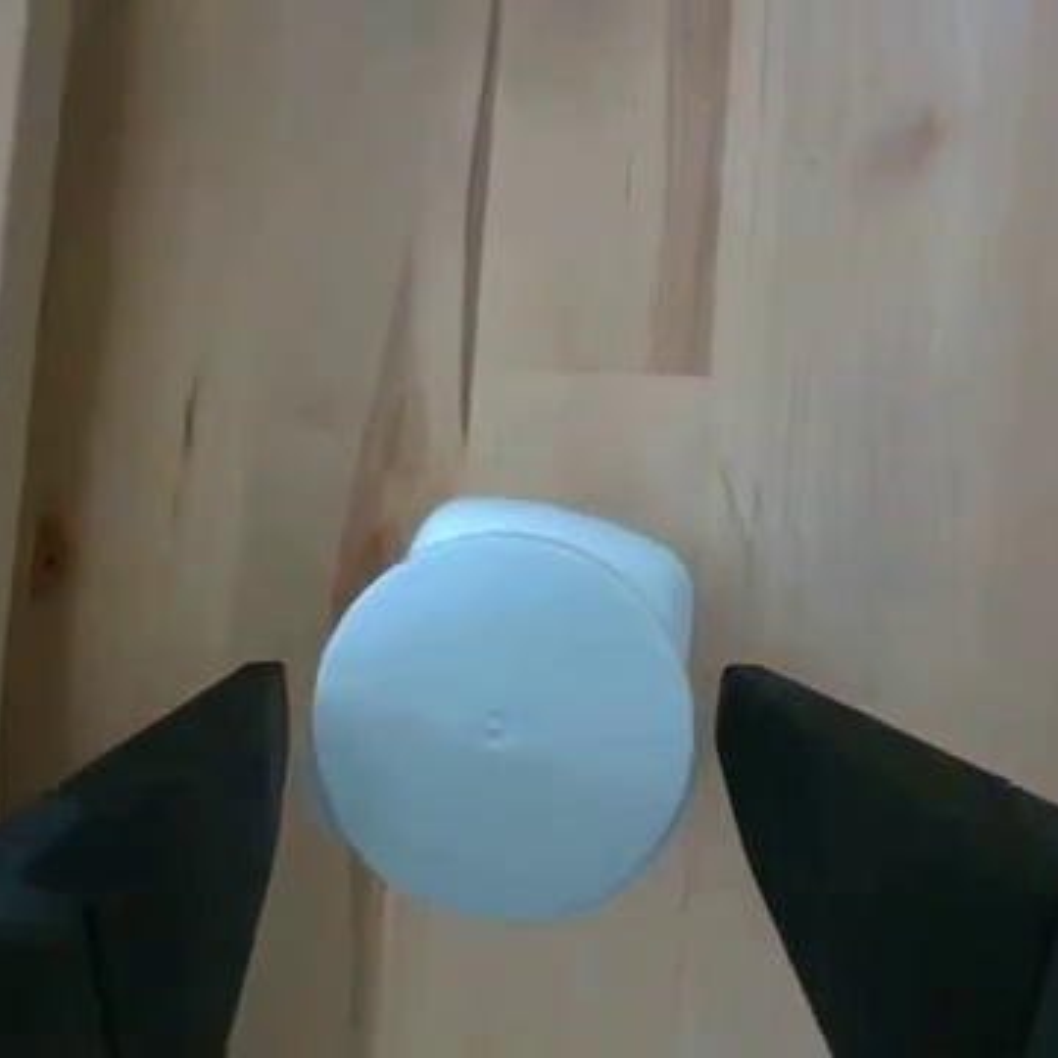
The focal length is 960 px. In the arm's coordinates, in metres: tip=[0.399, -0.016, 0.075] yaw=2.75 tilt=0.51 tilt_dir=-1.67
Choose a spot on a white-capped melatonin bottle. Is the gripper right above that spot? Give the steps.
White-capped melatonin bottle: at (506, 721)
Going straight down, the gripper lands at: (508, 704)
Offset right in the image: about 0.000 m
Offset up in the image: about -0.002 m
Image right, in the arm's axes = (cos(yaw), sin(yaw)) = (cos(2.75), sin(2.75)) = (-0.924, 0.382)
Image up, in the arm's axes = (-sin(yaw), cos(yaw)) = (-0.382, -0.924)
Move = offset right * image right + offset up * image up = 0.000 * (-0.924, 0.382) + (-0.002) * (-0.382, -0.924) = (0.001, 0.002) m
New position = tip + move = (0.399, -0.016) + (0.001, 0.002) = (0.400, -0.014) m
Distance to move = sqrt(0.001^2 + 0.002^2) = 0.002 m
Lined up (within 0.02 m)? 0.002 < 0.02, so yes
